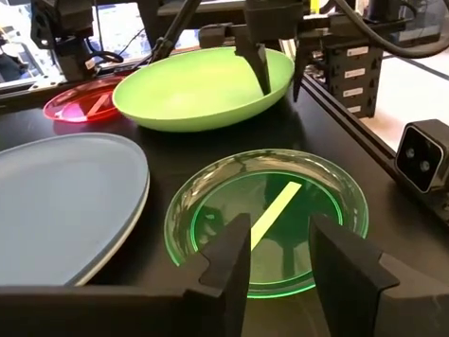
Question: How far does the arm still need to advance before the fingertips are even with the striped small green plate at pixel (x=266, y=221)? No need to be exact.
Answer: 12 cm from the fingertips.

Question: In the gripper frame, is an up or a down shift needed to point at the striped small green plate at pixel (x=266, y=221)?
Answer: You'd move down.

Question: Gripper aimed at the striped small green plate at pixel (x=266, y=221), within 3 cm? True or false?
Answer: false

